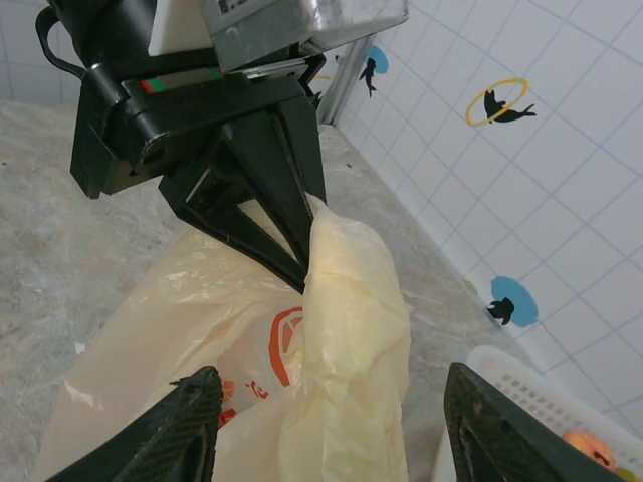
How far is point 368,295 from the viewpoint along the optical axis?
0.396 ft

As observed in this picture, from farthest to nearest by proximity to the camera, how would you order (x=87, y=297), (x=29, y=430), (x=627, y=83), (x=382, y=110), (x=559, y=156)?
(x=382, y=110) > (x=559, y=156) > (x=627, y=83) > (x=87, y=297) > (x=29, y=430)

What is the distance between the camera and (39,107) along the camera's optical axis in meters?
0.573

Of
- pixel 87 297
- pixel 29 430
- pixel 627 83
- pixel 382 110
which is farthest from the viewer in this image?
pixel 382 110

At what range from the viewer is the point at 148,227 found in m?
0.493

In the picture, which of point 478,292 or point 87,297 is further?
point 478,292

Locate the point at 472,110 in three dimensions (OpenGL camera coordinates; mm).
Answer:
(245, 218, -651)

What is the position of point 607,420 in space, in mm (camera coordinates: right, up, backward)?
(292, -185, -403)

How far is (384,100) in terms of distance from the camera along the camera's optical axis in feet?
2.650

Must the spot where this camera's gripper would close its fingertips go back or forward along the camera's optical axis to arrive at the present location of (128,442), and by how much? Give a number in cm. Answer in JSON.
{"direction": "back", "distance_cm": 3.5}

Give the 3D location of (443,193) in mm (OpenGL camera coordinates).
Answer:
(216, 88, -717)

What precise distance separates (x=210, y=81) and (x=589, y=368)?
2.064 feet

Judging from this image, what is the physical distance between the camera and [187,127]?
12.1 cm

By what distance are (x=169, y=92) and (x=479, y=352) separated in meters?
0.386

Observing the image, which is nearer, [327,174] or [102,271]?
[102,271]

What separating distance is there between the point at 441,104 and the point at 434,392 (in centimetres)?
48.7

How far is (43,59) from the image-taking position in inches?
23.18

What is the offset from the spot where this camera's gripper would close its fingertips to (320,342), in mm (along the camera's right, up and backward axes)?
(-3, 6, -17)

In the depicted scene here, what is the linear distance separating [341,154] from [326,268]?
2.361 feet

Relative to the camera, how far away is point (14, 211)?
439 millimetres

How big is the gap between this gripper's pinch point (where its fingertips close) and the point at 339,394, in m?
0.013

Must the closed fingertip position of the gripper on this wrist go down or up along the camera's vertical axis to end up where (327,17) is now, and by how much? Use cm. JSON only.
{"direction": "up", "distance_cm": 8.7}

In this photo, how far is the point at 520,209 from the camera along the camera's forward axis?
1.982 feet

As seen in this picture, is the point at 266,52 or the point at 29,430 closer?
the point at 266,52

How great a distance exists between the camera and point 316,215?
0.450 feet

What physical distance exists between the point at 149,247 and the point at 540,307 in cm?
56.1
